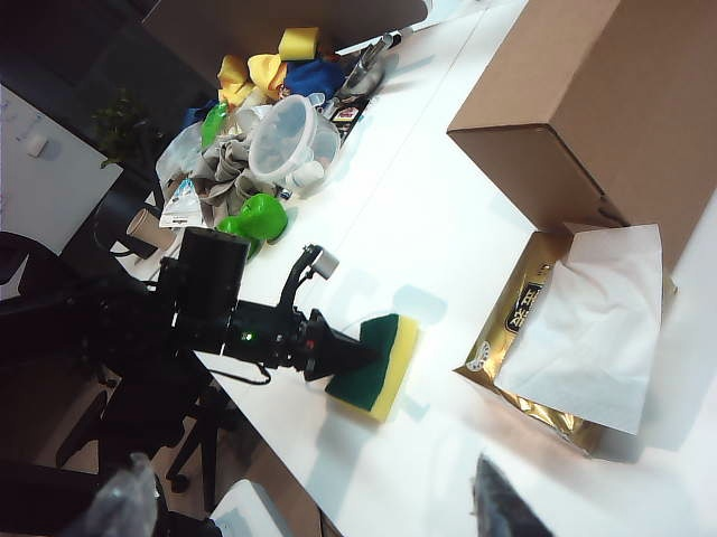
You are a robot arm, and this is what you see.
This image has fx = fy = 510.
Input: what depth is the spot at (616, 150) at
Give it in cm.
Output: about 31.1 centimeters
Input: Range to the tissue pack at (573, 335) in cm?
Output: about 33.5 centimeters
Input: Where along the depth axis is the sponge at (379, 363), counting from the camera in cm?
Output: about 51.2 centimeters
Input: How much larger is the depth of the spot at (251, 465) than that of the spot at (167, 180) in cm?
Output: about 45.4 centimeters
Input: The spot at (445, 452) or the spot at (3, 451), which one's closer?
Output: the spot at (445, 452)
